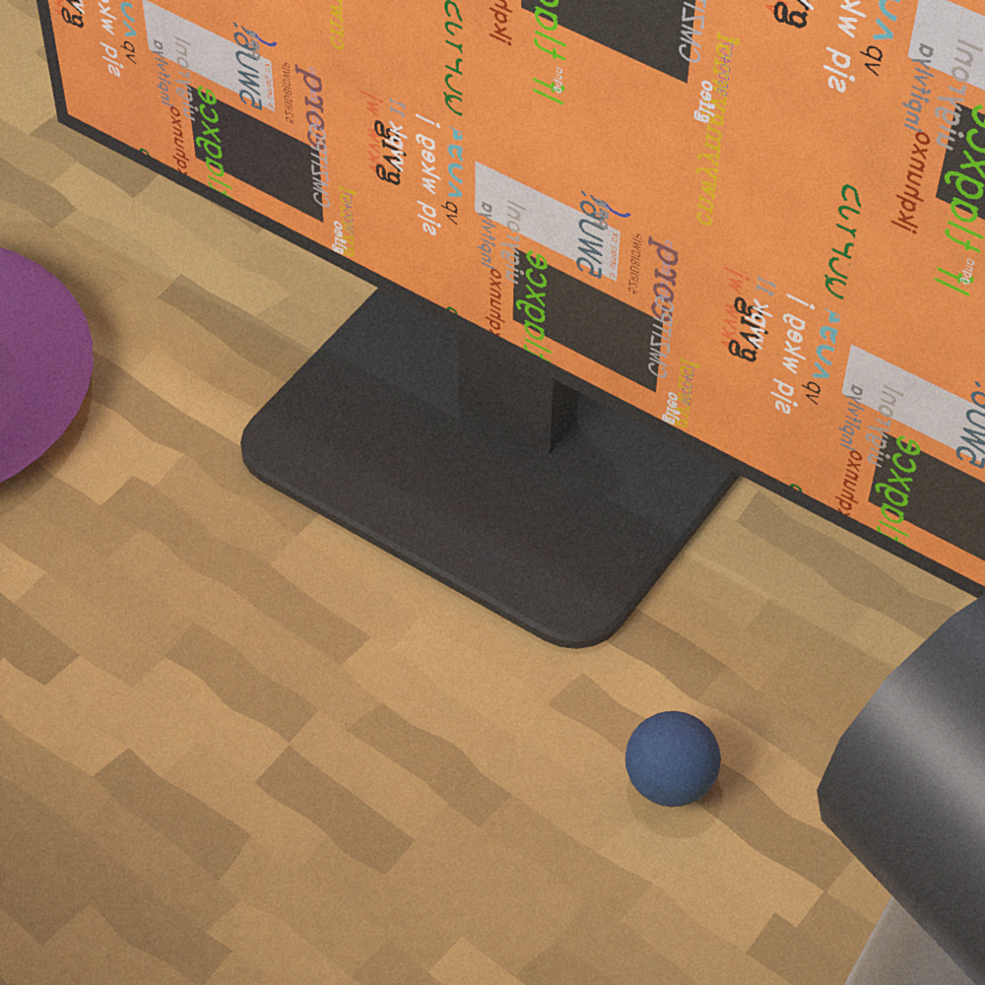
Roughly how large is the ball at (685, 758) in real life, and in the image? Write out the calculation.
True size: about 4.2 cm
Edge pixels: (624, 758), (720, 758)
Apparent size = 720 - 624 = 96 px
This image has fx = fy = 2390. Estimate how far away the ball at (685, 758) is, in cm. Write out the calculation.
Depth = focal length * true size / apparent size = 2390 * 4.2 / 96 = 104.6 cm
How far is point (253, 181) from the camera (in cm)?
116.4
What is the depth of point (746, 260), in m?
0.992
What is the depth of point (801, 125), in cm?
92.0
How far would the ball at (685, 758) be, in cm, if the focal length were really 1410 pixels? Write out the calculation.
Depth = focal length * true size / apparent size = 1410 * 4.2 / 96 = 61.7 cm
